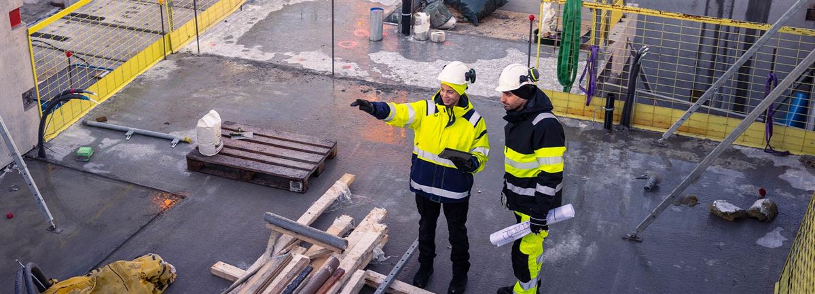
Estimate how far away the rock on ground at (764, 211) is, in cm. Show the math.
Edge pixels: (746, 210), (778, 210)
Physical span ≈ 35.1 cm
Apparent span = 778 - 746 = 32 px
Focal length ≈ 780 px
Depth = focal length · physical span / apparent span = 780 · 35.1 / 32 = 855.6 cm
